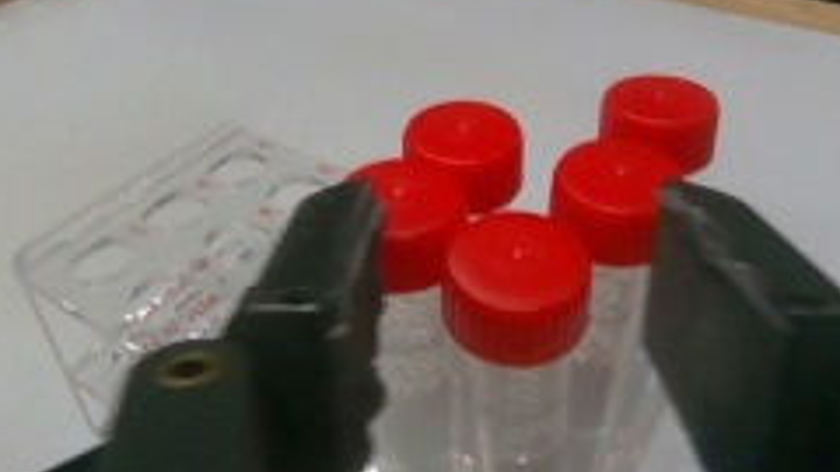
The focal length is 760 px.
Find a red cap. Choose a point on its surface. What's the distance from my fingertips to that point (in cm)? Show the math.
Where the fingertips would meet: at (500, 245), depth ≈ 11.2 cm
Red cap: at (516, 284), depth ≈ 8.9 cm
Ahead = object depth - fingertip depth = 8.9 - 11.2 = -2.3 cm
Right of the fingertips ≈ 0.0 cm
Down from the fingertips ≈ 0.3 cm
Total distance = √(ahead² + right² + down²) = √((-2.3)² + 0.0² + 0.3²) = 2.3 cm
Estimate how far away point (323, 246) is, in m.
0.081
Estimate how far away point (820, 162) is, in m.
0.341
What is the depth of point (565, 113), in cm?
37.7
